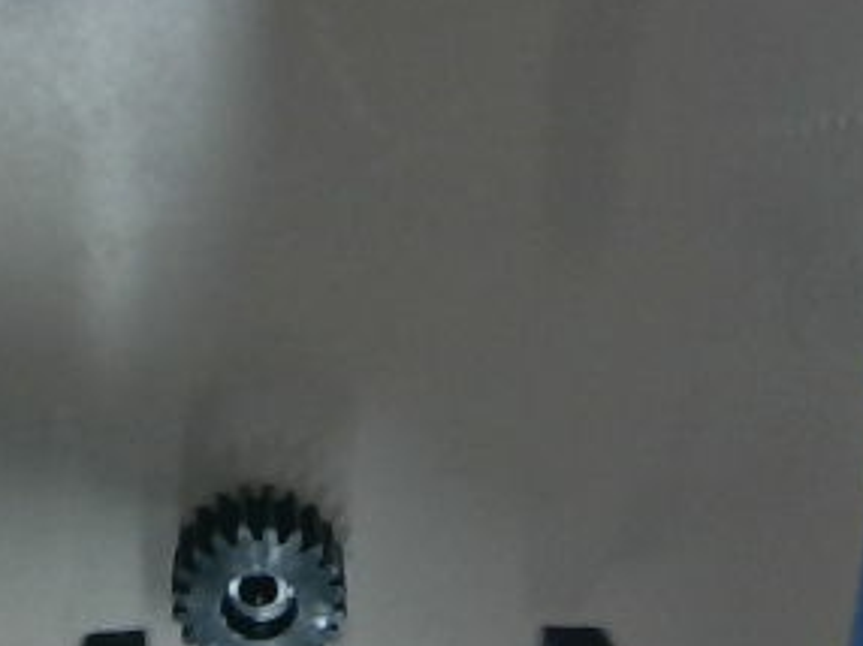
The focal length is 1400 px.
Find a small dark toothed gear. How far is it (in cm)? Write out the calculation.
Location: (257, 562)
Opposite edges: (173, 584), (342, 584)
Apparent size = 342 - 173 = 169 px
Physical size ≈ 2.1 cm
Distance = focal length × physical size / apparent size = 1400 × 2.1 / 169 = 17.4 cm
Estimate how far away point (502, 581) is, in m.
0.183
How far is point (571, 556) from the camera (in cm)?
18.2
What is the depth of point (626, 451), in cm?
17.8
